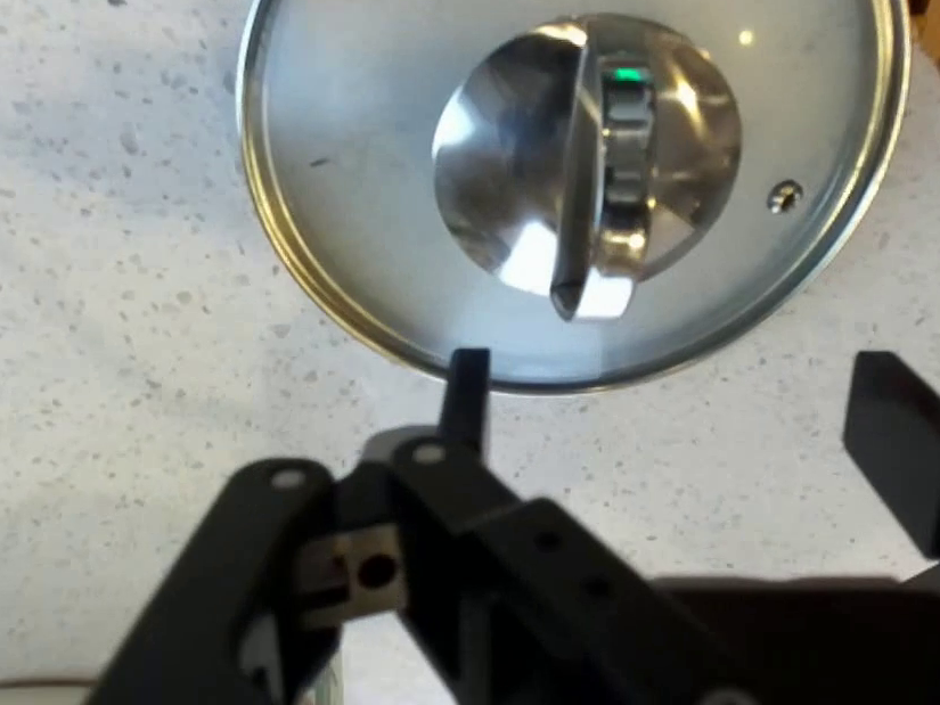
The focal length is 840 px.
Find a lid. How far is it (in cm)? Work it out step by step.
Position in the image: (373, 170)
Endpoints: (243, 139), (896, 139)
Apparent size = 896 - 243 = 653 px
Real size ≈ 17.3 cm
Distance from the camera = focal length × real size / apparent size = 840 × 17.3 / 653 = 22.3 cm
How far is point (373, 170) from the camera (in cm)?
22.5
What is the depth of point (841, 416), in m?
0.31
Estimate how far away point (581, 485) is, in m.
0.31
